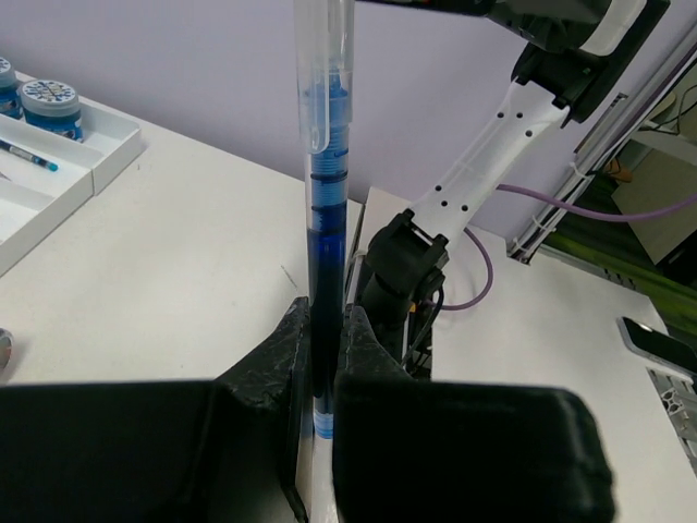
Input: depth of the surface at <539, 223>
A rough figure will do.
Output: 29 inches
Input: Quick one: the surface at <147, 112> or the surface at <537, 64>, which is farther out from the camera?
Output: the surface at <147, 112>
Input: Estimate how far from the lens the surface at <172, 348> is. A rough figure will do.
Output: 17 inches
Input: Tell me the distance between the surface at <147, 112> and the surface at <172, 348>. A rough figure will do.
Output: 19 inches
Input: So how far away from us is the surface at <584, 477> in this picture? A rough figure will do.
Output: 1 inch
